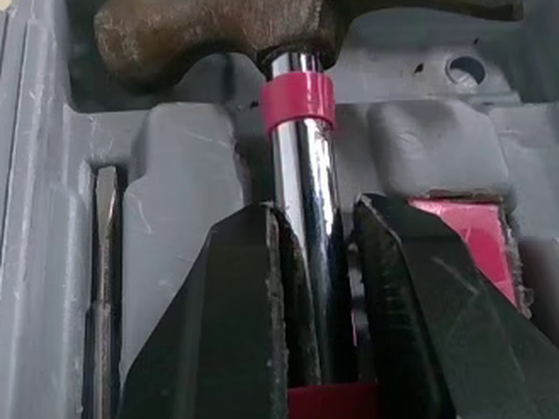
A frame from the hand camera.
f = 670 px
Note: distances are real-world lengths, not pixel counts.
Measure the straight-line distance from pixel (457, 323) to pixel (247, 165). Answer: 2.3 inches
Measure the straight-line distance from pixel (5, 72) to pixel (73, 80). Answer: 0.5 inches
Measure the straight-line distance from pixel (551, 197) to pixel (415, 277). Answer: 2.6 inches
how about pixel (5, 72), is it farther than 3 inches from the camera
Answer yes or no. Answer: Yes
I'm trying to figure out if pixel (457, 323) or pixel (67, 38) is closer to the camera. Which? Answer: Pixel (457, 323)
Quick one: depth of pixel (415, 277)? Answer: 2.9 inches
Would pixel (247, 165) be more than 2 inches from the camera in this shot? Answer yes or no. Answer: Yes
